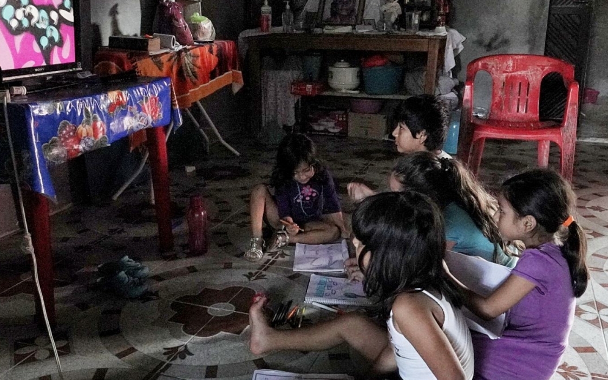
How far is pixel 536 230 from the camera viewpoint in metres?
1.42

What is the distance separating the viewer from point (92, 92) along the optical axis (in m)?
1.81

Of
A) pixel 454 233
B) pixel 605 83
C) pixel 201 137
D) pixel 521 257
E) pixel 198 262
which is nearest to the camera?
pixel 521 257

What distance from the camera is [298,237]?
2373 millimetres

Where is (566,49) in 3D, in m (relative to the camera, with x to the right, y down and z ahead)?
(1.92, -1.03, 4.49)

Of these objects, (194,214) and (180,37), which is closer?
(194,214)

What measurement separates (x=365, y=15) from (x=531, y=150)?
153cm

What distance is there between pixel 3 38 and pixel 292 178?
1086 mm

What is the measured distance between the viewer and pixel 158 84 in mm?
2133

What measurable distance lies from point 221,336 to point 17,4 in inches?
46.0

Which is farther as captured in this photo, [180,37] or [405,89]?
[405,89]

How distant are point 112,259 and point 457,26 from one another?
3418 mm

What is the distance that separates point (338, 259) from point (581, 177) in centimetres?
205

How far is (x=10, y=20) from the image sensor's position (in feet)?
5.93

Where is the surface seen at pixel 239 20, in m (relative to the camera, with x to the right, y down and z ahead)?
(-0.49, -1.28, 4.62)

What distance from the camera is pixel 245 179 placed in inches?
136

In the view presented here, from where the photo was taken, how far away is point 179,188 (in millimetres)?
3257

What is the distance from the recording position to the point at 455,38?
14.5 feet

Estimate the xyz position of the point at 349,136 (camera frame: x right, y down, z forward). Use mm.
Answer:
(342, -404, 4577)

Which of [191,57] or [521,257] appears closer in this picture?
[521,257]

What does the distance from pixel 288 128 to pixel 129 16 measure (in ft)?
4.90

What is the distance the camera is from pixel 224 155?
4.00m

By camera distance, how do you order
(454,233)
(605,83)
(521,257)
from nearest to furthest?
(521,257) → (454,233) → (605,83)
